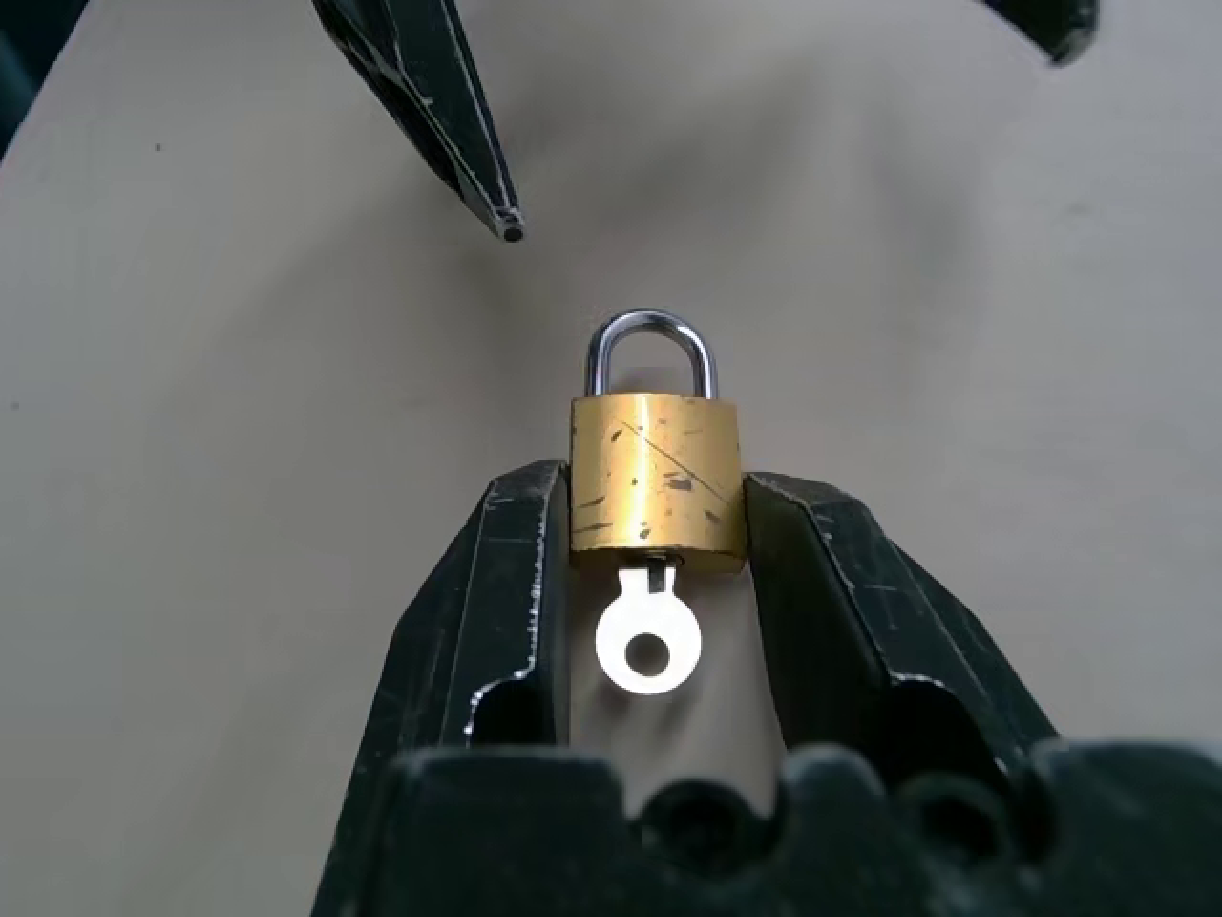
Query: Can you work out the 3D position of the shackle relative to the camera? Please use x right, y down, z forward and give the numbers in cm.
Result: (0.7, -2.2, 12.0)
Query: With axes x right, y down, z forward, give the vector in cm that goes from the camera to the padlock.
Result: (0.7, 0.3, 9.7)
